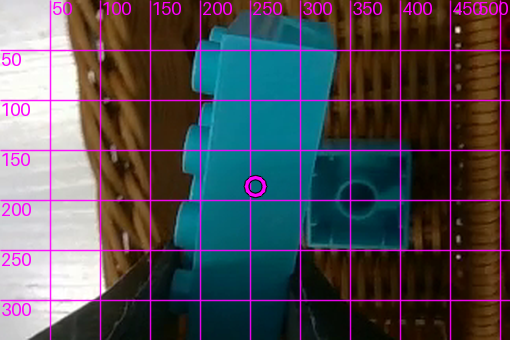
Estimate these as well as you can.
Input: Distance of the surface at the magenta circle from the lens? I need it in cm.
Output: 10.8 cm
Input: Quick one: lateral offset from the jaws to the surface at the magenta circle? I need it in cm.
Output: 0.6 cm right
